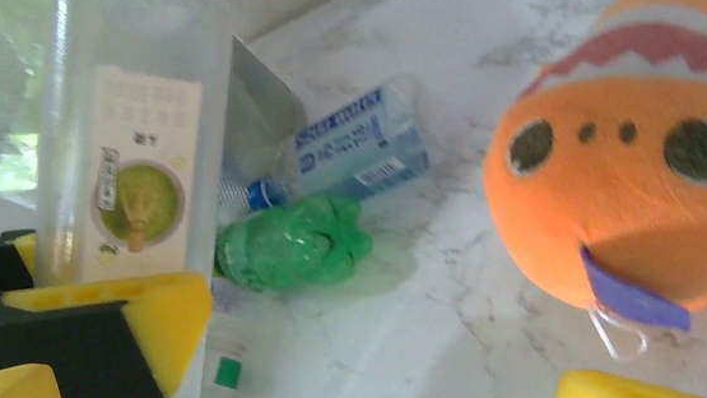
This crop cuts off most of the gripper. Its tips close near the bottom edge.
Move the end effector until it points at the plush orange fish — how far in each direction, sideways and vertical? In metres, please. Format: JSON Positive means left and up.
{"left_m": -0.103, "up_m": 0.011}
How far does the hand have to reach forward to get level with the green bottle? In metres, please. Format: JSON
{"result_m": 0.207}
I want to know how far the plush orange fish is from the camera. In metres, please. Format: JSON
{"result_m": 0.175}
